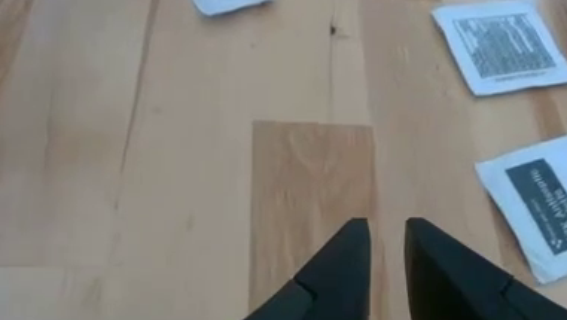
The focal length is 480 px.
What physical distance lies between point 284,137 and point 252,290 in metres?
0.058

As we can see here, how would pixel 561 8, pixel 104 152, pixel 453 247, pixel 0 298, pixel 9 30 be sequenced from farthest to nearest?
pixel 561 8, pixel 9 30, pixel 104 152, pixel 0 298, pixel 453 247

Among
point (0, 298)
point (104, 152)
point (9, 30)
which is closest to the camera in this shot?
point (0, 298)

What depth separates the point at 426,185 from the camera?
0.179 meters

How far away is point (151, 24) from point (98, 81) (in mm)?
34

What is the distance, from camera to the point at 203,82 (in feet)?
0.635

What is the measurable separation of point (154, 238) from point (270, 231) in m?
0.037

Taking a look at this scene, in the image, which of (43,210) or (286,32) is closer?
(43,210)

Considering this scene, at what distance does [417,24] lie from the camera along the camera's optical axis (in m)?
0.219

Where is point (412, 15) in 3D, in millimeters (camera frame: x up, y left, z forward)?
(68, -61, 222)

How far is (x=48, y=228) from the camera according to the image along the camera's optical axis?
0.531 ft

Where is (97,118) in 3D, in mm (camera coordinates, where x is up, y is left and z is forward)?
(15, 66, 182)

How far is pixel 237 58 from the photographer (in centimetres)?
20.1

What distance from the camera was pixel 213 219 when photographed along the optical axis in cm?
16.7

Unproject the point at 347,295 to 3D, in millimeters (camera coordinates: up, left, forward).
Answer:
(-20, -9, 69)

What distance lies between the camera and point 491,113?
0.198 m

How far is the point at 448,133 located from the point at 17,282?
158mm

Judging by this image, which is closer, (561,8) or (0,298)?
(0,298)

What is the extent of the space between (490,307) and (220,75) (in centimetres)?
15.3

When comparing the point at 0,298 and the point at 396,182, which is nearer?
the point at 0,298

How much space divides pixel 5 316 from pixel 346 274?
119 millimetres

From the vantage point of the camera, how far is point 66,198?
16.7 cm

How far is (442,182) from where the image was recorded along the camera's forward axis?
18.0 centimetres
